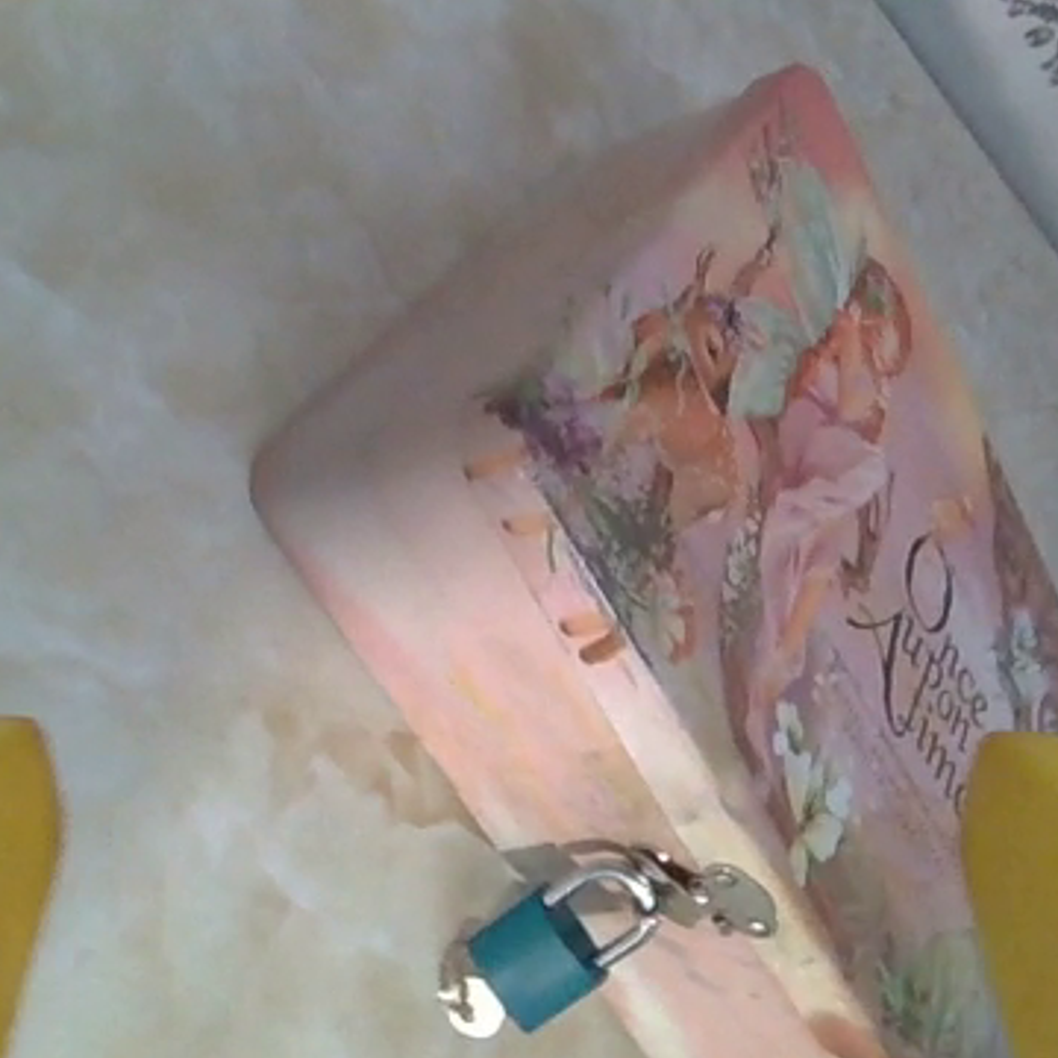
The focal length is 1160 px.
What gripper opening do I need for the padlock located at (536, 956)? Tell me briefly.
=> Roughly 2.3cm.
Tell me the distance from the camera to the padlock located at (536, 956). Tell me briefly.
=> I'd estimate 26.1cm.
What's the range from the camera to the pink box? Tell me briefly.
=> Roughly 22.9cm from the viewpoint.
